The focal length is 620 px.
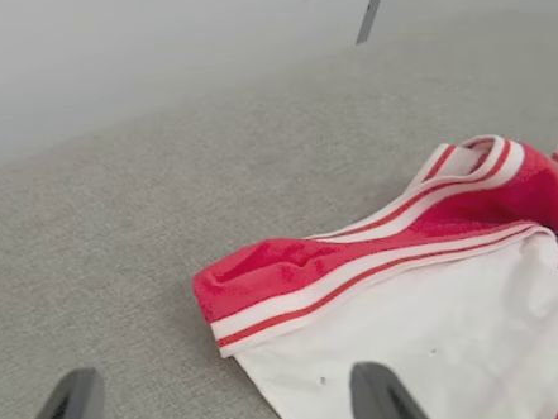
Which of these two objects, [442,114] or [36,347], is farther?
[442,114]

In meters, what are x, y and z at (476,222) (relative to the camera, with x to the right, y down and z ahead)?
(0.100, 0.007, 0.327)

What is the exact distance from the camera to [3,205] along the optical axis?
1.064 ft

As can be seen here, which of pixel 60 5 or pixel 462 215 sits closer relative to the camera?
pixel 462 215

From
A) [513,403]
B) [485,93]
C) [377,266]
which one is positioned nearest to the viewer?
[513,403]

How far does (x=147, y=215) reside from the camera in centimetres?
33.2

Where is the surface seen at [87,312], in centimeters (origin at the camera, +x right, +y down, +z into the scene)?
(-8.8, 4.7, 27.9)

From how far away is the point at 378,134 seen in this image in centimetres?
42.7

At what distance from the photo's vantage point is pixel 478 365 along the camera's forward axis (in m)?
0.250

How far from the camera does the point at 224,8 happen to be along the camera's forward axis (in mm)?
578

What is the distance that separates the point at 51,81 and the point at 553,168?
1.203 ft

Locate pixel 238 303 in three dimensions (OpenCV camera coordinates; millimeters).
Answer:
(-18, 41, 267)

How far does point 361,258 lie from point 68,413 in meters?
0.214

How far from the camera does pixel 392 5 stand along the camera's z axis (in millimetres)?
891

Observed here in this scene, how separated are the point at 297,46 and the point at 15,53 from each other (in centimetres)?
32.0

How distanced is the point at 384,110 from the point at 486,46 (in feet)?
0.554

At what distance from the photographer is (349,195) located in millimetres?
371

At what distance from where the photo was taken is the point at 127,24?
1.674 feet

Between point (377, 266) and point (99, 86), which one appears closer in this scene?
point (377, 266)

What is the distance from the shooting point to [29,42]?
45.7 cm

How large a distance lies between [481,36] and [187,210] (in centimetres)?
36.4

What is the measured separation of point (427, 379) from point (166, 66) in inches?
16.02

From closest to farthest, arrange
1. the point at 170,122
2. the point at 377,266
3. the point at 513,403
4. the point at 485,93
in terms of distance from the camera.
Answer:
1. the point at 513,403
2. the point at 377,266
3. the point at 170,122
4. the point at 485,93
